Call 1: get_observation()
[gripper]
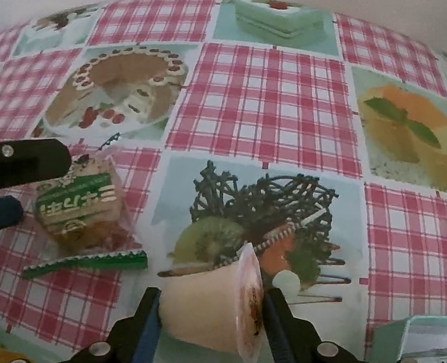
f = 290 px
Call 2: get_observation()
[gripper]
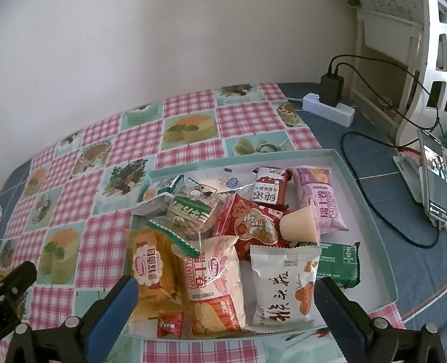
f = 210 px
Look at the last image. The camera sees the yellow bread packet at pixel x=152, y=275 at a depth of 178 mm.
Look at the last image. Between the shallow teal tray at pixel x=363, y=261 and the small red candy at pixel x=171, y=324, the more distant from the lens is the shallow teal tray.
